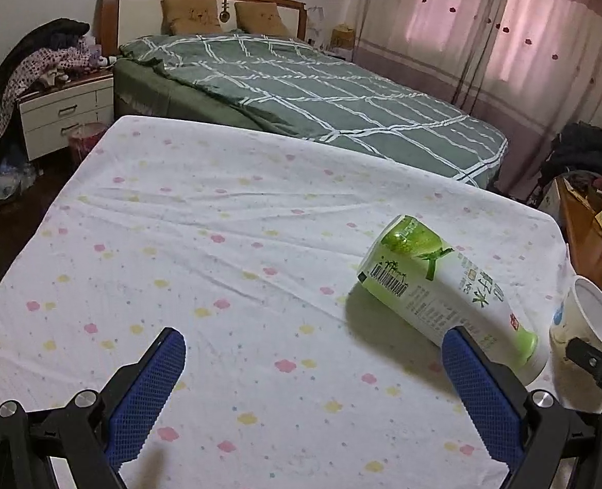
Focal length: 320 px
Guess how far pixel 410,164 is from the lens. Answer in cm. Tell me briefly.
Pixel 410,164 is at a depth of 89 cm.
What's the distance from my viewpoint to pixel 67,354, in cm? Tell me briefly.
Relative to the camera, pixel 67,354 sits at a depth of 14 cm.
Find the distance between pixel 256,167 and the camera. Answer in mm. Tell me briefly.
The depth of pixel 256,167 is 305 mm.
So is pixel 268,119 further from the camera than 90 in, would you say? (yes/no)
no
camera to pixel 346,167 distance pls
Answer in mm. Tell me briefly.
The depth of pixel 346,167 is 329 mm.
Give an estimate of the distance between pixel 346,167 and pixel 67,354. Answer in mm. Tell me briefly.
A string stretched from pixel 346,167 to pixel 67,354 would measure 302 mm.
